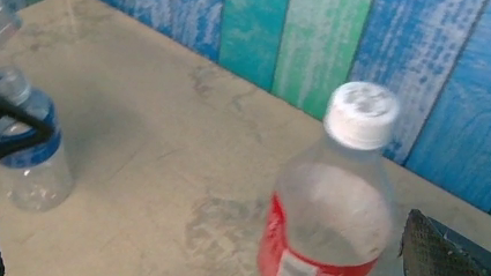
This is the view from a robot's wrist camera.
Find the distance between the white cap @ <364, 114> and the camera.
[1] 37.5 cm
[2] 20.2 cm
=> [2] 20.2 cm
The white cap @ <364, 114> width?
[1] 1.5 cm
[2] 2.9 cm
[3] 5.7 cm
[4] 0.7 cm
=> [2] 2.9 cm
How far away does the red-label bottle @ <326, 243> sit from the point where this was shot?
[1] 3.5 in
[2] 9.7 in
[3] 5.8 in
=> [2] 9.7 in
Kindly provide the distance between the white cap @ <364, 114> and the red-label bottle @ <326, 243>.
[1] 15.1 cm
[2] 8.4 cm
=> [2] 8.4 cm
